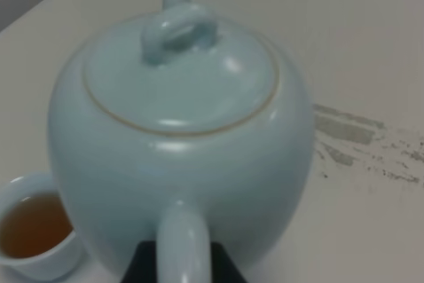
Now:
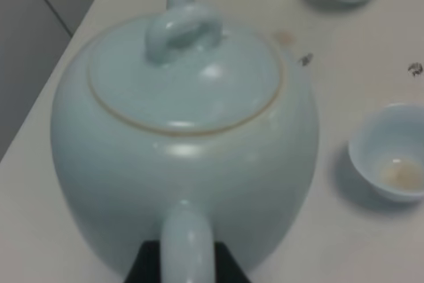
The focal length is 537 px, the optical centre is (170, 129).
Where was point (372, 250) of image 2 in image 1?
out of view
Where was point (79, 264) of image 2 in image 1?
out of view
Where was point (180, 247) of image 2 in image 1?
moved
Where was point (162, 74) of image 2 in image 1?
moved
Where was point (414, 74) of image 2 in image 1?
out of view
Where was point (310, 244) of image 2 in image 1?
out of view
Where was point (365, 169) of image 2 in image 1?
out of view
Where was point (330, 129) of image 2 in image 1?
out of view
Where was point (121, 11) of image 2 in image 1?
out of view
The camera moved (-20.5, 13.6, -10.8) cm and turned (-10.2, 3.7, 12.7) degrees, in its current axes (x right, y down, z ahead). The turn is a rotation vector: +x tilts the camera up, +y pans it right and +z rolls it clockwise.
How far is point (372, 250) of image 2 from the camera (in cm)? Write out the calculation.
In image 1: out of view, so can't triangulate
Estimated depth ≈ 30.1 cm
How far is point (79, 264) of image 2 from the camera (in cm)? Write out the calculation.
In image 1: out of view, so can't triangulate
Estimated depth ≈ 34.1 cm
